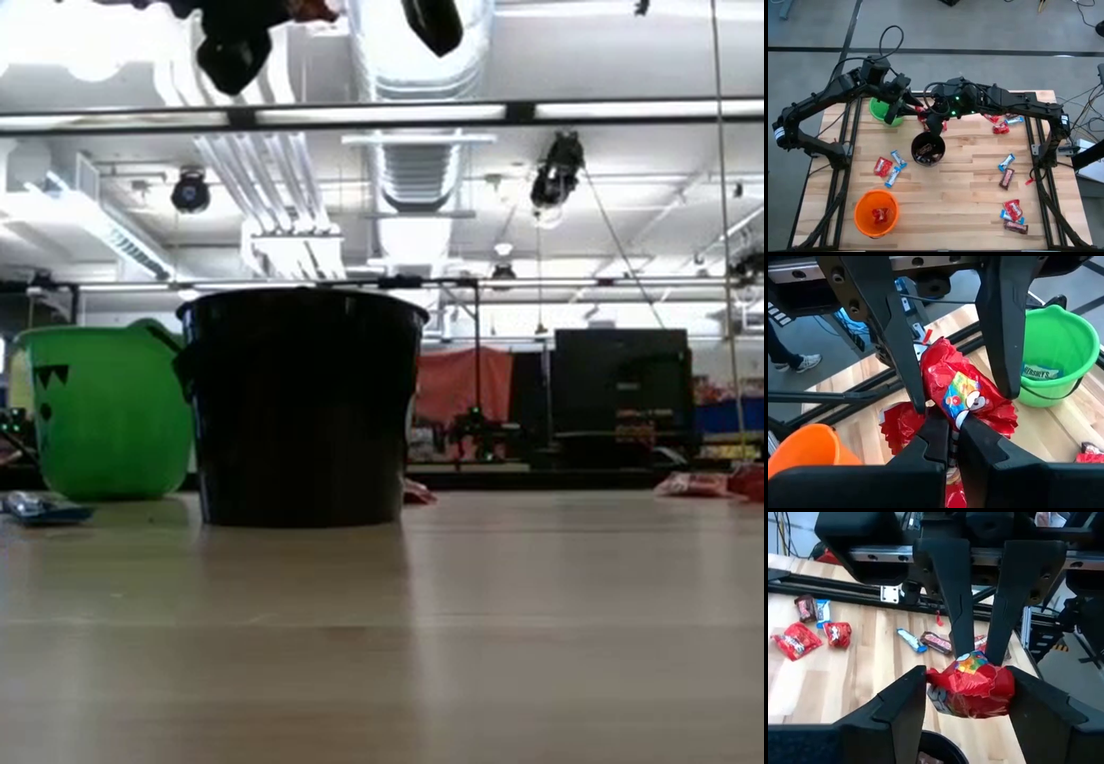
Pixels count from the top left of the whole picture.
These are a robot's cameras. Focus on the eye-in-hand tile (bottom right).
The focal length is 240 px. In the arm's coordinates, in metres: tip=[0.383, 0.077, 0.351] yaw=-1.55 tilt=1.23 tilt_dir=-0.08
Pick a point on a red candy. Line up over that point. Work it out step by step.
Red candy: pixel (972, 688)
Spot straight below the gripper: (966, 675)
Offset right in the image ~ 0.000 m
Offset up in the image ~ -0.012 m
Image right, in the arm's axes = (cos(yaw), sin(yaw)) = (cos(-1.55), sin(-1.55)) = (0.021, -1.000)
Image up, in the arm's axes = (-sin(yaw), cos(yaw)) = (1.000, 0.021)
Move = offset right * image right + offset up * image up = 0.000 * (0.021, -1.000) + (-0.012) * (1.000, 0.021) = (-0.012, 0.000) m
New position = tip + move = (0.383, 0.077) + (-0.012, 0.000) = (0.371, 0.077) m
Length of the move = sqrt((-0.012)**2 + 0.000**2) = 0.012 m
Lined up before the move (within 0.02 m)? 0.012 < 0.02, so yes
